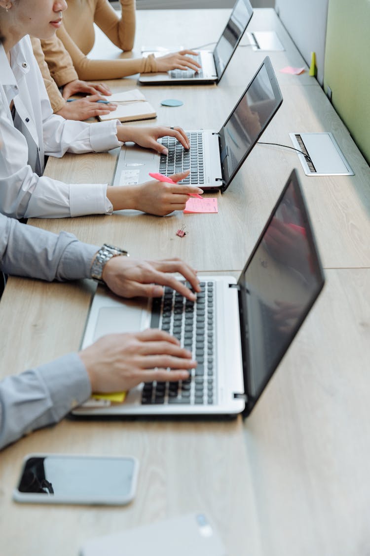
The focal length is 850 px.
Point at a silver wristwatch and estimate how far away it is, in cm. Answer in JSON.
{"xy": [104, 259], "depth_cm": 134.2}
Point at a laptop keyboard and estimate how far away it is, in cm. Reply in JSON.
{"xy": [191, 339], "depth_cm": 122.9}
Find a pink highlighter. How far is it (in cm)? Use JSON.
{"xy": [169, 181], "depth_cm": 158.3}
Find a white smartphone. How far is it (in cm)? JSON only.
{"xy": [77, 479], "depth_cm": 106.7}
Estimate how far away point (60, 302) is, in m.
1.326
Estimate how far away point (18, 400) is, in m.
1.104
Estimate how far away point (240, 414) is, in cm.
114.0
